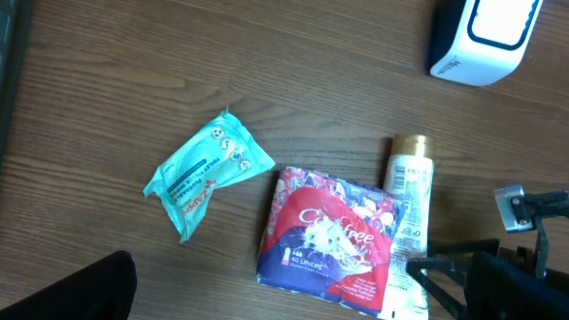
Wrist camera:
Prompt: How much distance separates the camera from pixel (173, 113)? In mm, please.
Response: 357 millimeters

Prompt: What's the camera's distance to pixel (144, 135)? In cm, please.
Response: 35.1 centimeters

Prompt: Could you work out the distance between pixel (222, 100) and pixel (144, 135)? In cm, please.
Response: 9.4 centimeters

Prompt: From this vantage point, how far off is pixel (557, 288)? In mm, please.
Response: 250 millimeters

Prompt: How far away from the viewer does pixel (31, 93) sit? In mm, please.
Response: 339 millimeters

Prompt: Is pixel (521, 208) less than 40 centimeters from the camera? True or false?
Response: true

